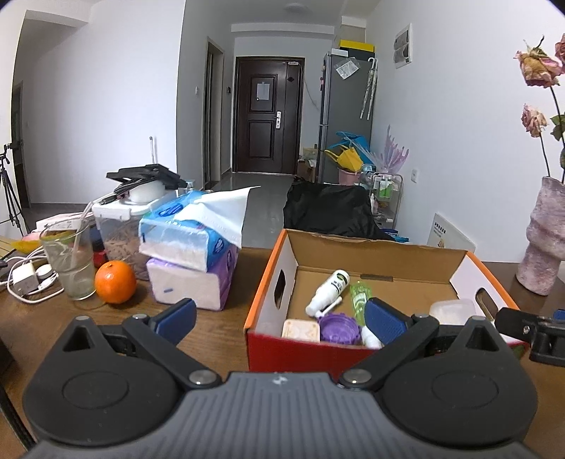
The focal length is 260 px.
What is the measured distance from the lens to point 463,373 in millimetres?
51

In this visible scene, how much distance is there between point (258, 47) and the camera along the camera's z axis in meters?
3.635

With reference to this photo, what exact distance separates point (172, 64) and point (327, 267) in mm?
2538

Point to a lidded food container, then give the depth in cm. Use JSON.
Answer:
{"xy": [119, 226], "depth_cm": 33.1}

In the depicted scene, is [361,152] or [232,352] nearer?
[232,352]

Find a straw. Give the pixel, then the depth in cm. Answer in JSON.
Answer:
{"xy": [76, 243], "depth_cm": 29.0}

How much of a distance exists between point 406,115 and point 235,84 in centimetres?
329.3

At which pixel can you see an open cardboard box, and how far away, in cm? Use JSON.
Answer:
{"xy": [384, 255], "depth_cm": 40.1}

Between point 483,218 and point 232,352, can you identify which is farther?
point 483,218

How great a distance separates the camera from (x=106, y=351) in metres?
0.060

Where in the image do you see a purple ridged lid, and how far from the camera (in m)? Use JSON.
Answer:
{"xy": [338, 326], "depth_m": 0.277}

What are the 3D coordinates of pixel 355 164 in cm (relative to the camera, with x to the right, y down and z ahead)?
(68.7, -65.6, 233.1)

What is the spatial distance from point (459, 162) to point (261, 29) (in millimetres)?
3926

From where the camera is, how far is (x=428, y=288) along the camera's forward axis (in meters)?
0.389

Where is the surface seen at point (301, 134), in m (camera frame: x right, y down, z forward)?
(0.347, -1.727, 4.286)

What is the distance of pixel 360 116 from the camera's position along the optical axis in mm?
2565

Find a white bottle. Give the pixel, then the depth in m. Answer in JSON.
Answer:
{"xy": [328, 291], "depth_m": 0.339}

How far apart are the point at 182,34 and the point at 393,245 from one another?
2703 millimetres

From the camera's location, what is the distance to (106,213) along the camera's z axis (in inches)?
12.51

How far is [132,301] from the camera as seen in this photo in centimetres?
32.6

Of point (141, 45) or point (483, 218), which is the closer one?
point (483, 218)

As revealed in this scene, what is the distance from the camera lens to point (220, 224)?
0.325m
